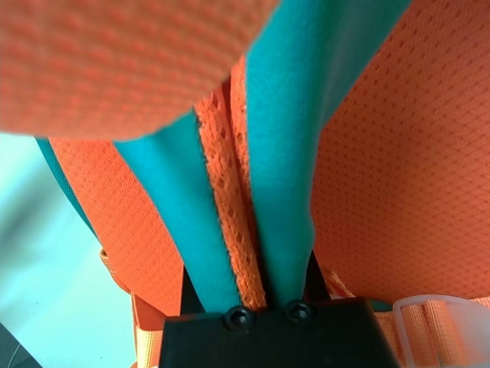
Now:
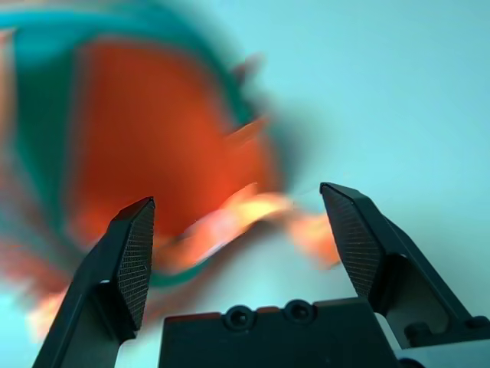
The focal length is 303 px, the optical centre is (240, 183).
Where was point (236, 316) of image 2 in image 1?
on the gripper
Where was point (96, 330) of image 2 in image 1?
on the gripper
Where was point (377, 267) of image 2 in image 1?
on the gripper
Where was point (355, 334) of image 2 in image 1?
on the gripper
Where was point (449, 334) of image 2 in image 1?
on the gripper
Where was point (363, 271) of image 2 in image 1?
on the gripper
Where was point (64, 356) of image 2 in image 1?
on the gripper
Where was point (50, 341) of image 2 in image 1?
on the gripper
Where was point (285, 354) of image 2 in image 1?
on the gripper
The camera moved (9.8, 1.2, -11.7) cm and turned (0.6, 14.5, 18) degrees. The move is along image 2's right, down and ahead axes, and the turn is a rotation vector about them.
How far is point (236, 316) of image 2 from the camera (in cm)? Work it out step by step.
In image 1: it moves with the camera, so can't triangulate
Depth ≈ 6.7 cm
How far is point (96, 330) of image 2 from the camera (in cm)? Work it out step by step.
In image 1: it moves with the camera, so can't triangulate
Depth ≈ 7.9 cm
